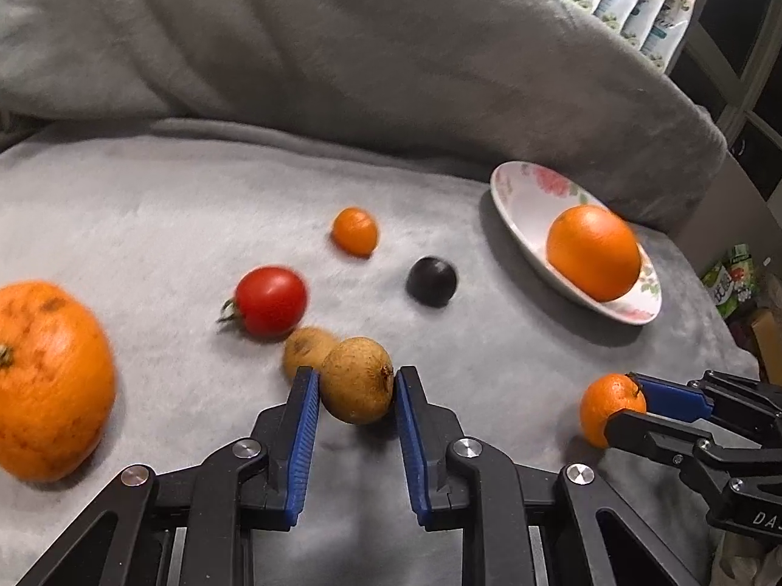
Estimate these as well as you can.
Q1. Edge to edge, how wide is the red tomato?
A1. 32 mm

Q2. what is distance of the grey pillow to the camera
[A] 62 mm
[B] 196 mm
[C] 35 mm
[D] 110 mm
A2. [B] 196 mm

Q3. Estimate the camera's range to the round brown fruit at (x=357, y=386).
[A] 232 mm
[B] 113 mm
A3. [B] 113 mm

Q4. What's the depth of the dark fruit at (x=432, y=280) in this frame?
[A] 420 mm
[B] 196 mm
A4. [B] 196 mm

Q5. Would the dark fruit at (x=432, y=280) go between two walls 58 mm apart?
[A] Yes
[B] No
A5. [A] Yes

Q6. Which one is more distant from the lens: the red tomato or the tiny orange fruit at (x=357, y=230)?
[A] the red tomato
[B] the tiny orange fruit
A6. [B] the tiny orange fruit

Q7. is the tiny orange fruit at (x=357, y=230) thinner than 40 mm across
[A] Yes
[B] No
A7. [A] Yes

